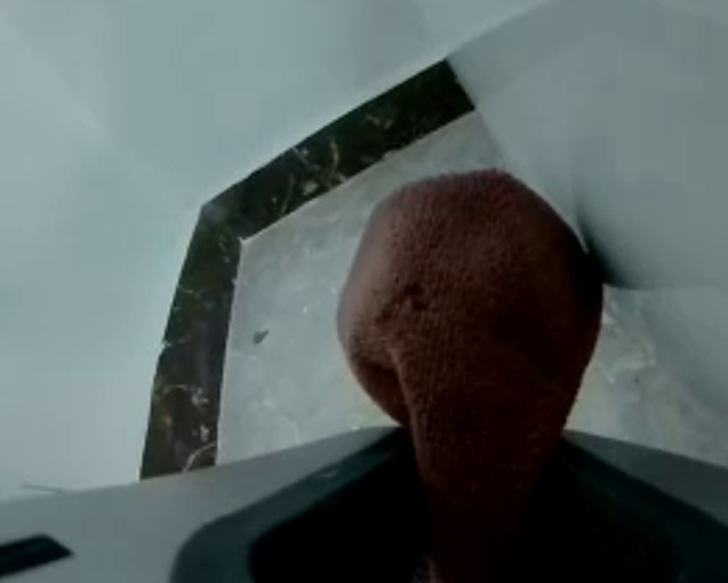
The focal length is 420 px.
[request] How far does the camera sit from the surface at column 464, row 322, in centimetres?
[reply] 8.7 cm
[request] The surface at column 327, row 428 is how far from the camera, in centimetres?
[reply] 42.4 cm
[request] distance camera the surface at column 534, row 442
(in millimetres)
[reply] 85 mm
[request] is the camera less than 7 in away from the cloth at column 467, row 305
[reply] yes
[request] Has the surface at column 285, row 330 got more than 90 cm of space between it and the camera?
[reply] no
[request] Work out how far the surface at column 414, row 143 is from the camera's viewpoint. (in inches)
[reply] 24.1 in
